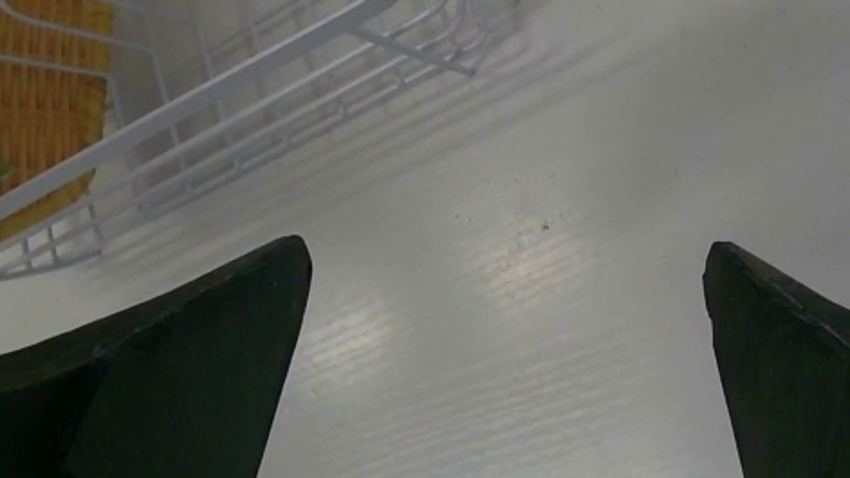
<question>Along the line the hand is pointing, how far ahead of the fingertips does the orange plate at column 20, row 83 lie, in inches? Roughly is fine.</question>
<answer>6</answer>
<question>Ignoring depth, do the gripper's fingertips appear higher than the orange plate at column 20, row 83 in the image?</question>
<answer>no</answer>
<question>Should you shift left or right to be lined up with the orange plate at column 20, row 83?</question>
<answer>left</answer>
